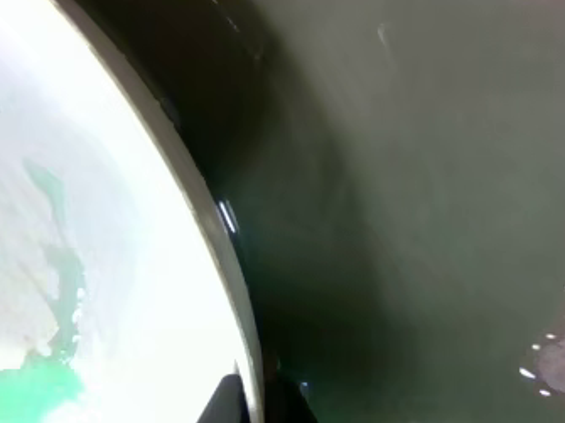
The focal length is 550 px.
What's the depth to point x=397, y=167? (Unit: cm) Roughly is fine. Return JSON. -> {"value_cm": 8}
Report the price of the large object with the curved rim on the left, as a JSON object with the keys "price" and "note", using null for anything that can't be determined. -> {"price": null, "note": "The price can't be told from the photo."}
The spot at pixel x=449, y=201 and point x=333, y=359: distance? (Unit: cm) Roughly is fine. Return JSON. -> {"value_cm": 3}
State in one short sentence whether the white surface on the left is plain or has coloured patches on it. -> The white surface has green patches on it.
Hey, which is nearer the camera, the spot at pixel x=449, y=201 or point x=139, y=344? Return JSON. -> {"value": "spot at pixel x=449, y=201"}
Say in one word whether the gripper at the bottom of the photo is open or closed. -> Closed
